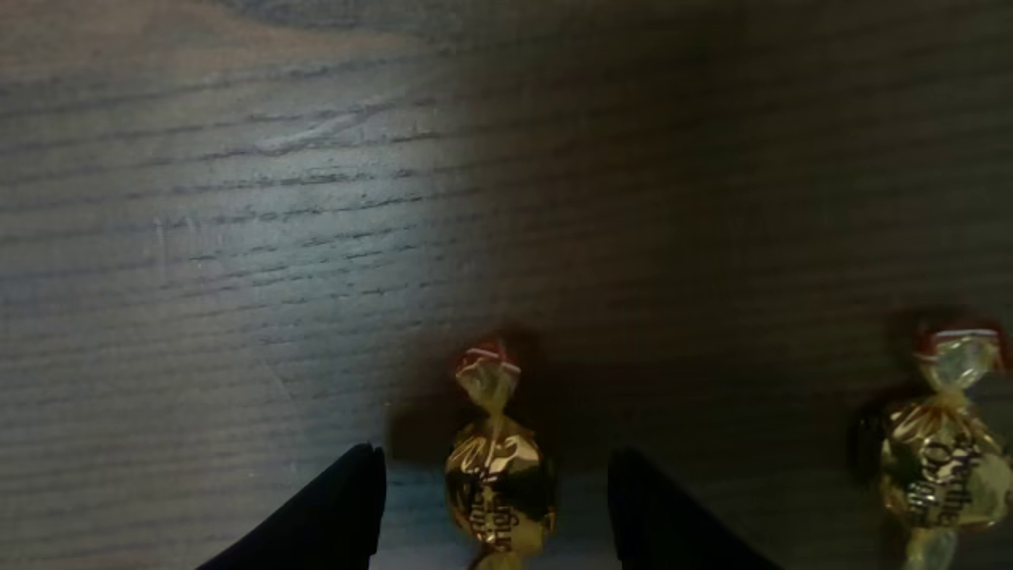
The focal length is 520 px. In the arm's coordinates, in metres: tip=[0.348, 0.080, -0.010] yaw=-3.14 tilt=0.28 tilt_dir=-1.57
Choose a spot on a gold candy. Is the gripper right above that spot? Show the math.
Gold candy: pixel (499, 474)
Where the gripper would land: (505, 449)
Error right in the picture ≈ -0.001 m
Error up in the picture ≈ 0.000 m
Picture right, in the arm's axes = (cos(yaw), sin(yaw)) = (cos(-3.14), sin(-3.14)) = (-1.000, -0.002)
Picture up, in the arm's axes = (-sin(yaw), cos(yaw)) = (0.002, -1.000)
Move = error right × picture right + error up × picture up = -0.001 × (-1.000, -0.002) + 0.000 × (0.002, -1.000) = (0.001, 0.000) m
Target = tip + move = (0.348, 0.080) + (0.001, 0.000) = (0.349, 0.080) m
Distance to move = √(0.001² + 0.000²) = 0.001 m
Lined up (within 0.02 m)? 0.001 < 0.02, so yes
